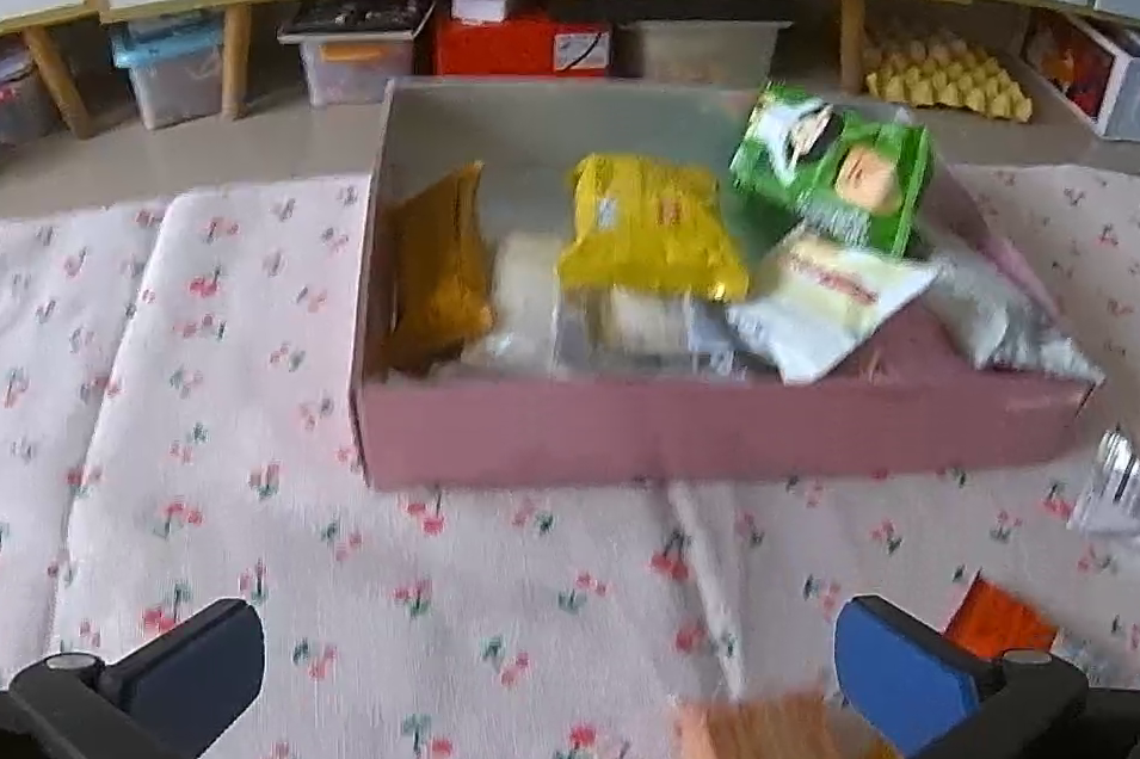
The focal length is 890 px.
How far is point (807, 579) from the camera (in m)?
0.262
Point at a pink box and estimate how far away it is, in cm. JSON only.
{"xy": [677, 424], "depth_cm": 26.2}
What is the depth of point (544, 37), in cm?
106.9
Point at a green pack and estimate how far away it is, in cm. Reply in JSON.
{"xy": [838, 167], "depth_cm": 33.0}
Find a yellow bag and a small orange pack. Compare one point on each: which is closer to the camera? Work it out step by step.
Yellow bag: at (647, 227), depth ~ 30.4 cm
Small orange pack: at (999, 615), depth ~ 24.2 cm
Compare the depths: 24.2 < 30.4
Answer: small orange pack
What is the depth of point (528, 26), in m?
1.052
